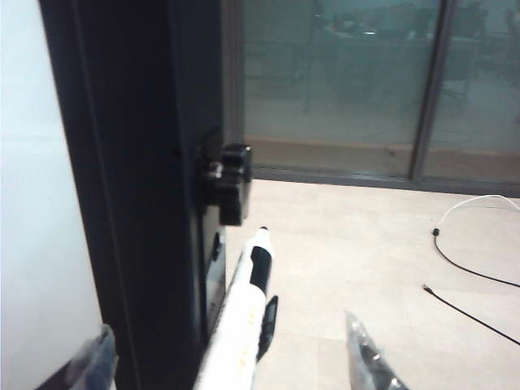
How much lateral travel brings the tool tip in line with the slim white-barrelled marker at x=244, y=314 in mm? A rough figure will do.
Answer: right by 2 mm
